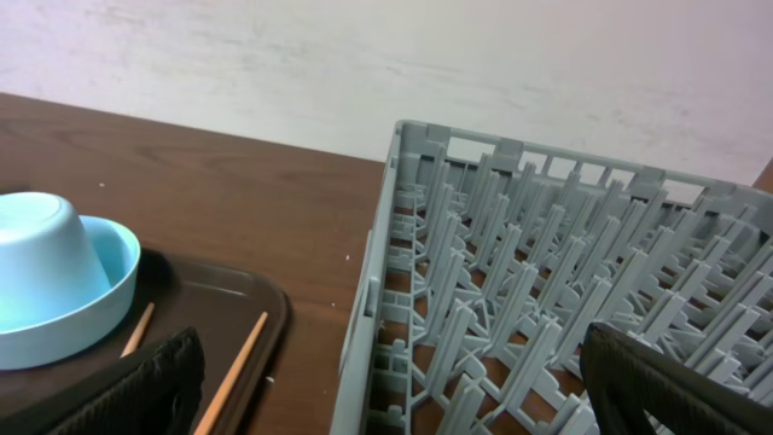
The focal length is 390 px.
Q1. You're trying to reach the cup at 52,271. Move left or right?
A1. left

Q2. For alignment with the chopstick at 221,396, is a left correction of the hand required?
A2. Yes.

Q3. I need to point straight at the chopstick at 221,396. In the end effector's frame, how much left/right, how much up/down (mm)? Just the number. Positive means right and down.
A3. [-102, 133]

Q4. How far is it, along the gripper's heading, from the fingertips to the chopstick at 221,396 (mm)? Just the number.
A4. 102

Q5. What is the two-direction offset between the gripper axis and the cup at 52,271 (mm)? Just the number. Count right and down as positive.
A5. [-200, 57]

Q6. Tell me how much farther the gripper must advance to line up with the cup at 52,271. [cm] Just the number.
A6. 12.6

